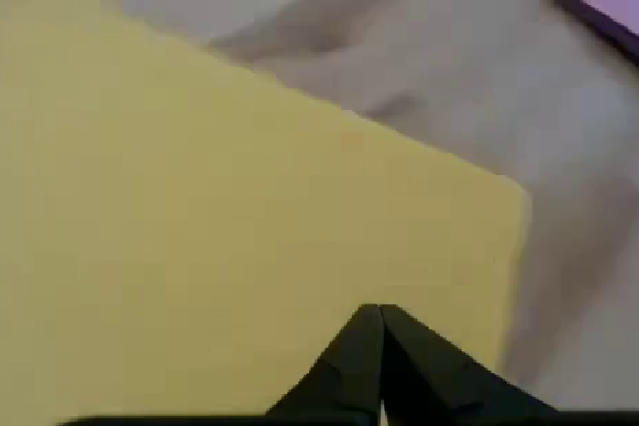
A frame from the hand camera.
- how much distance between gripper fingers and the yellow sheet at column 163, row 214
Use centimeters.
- 12 cm.
